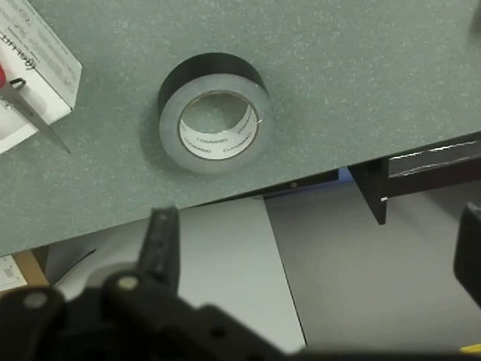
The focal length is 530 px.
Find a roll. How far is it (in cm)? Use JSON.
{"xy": [213, 73], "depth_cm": 48.7}
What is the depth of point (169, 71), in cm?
53.6
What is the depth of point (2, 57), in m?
0.42
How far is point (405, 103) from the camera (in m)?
0.59
